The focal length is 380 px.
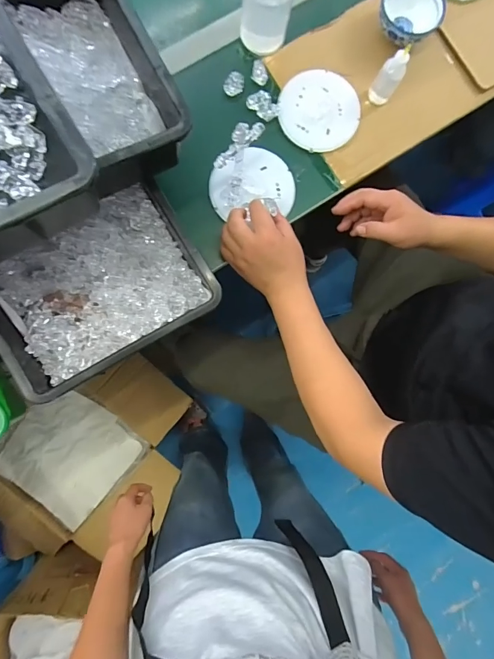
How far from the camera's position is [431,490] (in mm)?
404

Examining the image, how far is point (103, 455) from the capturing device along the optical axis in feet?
3.414

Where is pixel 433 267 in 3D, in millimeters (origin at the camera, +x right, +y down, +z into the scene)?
(347, -115, 710)

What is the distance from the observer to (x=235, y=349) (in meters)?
0.721

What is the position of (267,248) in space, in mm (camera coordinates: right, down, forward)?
(29, -115, 541)

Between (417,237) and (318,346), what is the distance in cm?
23.3

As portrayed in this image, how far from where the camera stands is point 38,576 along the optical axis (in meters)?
1.009

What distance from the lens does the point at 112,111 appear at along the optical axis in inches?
19.20

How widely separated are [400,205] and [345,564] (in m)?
0.499

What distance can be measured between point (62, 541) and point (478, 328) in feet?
3.714

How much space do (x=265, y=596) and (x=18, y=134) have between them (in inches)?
21.17

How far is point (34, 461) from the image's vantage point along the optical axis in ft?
3.395

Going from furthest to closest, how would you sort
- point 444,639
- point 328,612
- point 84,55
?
point 444,639
point 84,55
point 328,612

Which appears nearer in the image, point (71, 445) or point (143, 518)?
point (143, 518)

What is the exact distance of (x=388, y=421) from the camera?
0.486 meters

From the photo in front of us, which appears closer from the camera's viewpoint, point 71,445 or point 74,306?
point 74,306

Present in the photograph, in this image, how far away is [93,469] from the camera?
104.2 cm

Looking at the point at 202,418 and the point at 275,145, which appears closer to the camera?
the point at 275,145

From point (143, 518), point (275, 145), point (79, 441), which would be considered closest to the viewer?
point (143, 518)

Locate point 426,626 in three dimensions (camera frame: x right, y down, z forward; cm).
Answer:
(22.9, 37.7, 48.5)

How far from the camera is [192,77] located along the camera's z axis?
0.601 metres

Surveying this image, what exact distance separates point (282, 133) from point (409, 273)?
0.352 m

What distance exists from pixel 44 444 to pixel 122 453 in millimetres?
207
